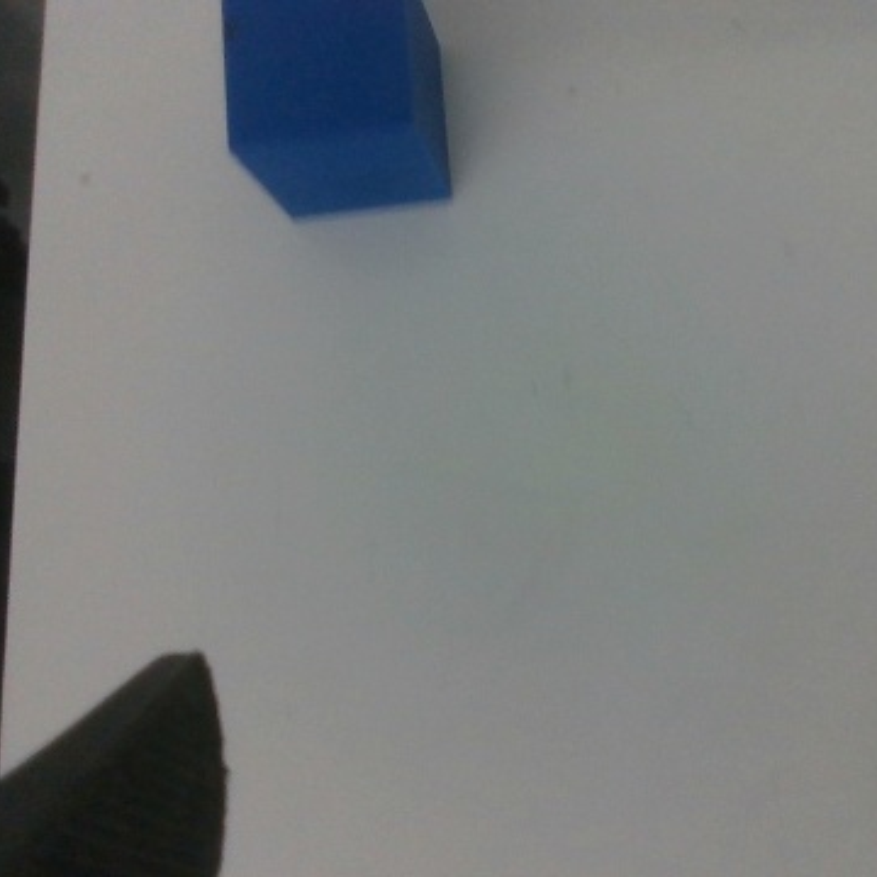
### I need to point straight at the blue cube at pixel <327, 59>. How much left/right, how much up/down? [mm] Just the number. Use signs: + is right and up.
-57, 56

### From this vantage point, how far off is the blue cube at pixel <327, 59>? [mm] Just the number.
293

